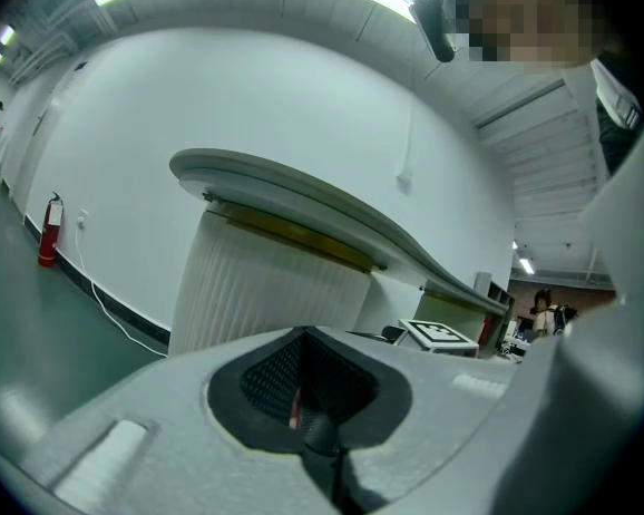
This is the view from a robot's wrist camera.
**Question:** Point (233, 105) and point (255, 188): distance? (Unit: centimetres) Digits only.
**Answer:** 98.3

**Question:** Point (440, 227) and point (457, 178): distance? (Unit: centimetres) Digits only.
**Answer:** 49.1

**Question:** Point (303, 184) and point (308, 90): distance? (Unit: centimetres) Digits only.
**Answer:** 109.2

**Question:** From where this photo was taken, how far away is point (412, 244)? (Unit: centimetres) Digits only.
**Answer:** 18.1

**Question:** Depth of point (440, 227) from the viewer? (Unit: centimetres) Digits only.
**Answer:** 99.5

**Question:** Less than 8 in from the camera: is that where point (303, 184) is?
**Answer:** Yep

